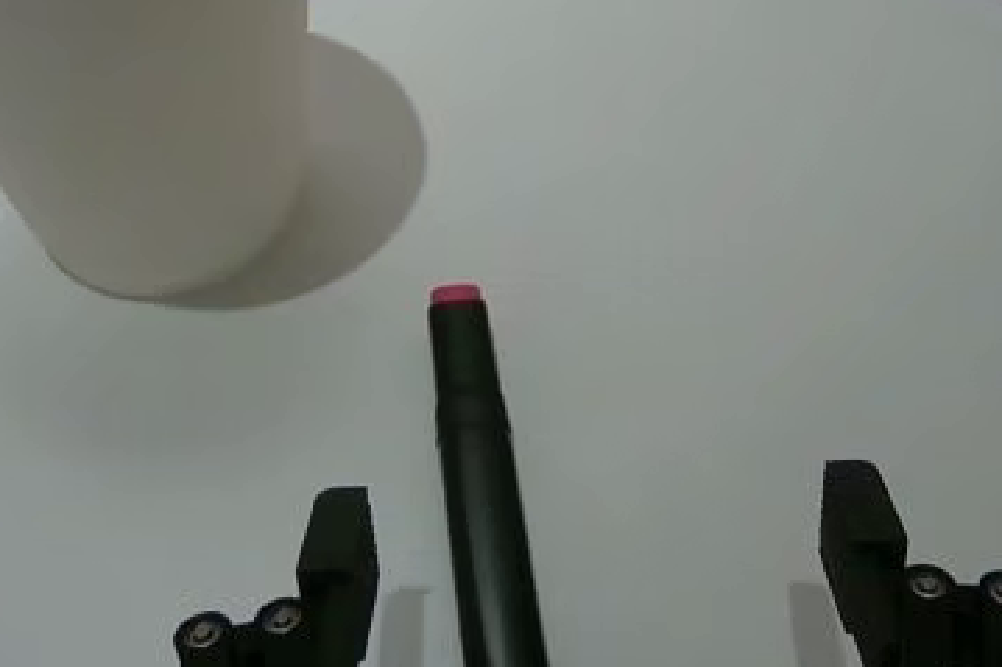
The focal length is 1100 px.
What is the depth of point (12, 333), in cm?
25.2
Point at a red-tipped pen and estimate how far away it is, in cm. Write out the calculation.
Position in the image: (481, 486)
Endpoints: (449, 524), (523, 512)
Apparent size = √((523 − 449)² + (524 − 512)²) = 75 px
Real size ≈ 1.5 cm
Distance = focal length × real size / apparent size = 1100 × 1.5 / 75 = 22.0 cm
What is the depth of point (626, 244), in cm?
28.1
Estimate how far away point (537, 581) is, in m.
0.232
